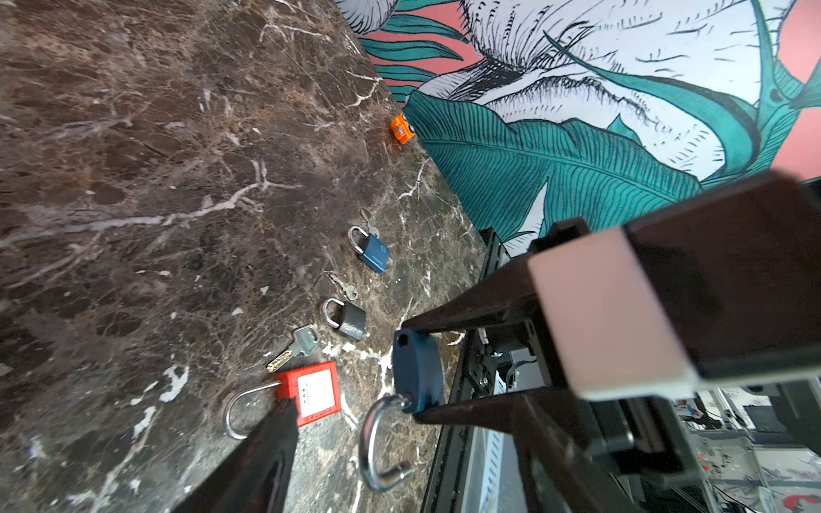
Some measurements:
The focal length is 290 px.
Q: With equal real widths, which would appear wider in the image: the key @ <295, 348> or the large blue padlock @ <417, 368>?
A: The large blue padlock
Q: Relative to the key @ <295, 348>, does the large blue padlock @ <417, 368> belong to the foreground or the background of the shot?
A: The foreground
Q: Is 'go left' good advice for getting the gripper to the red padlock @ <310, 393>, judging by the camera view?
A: Yes
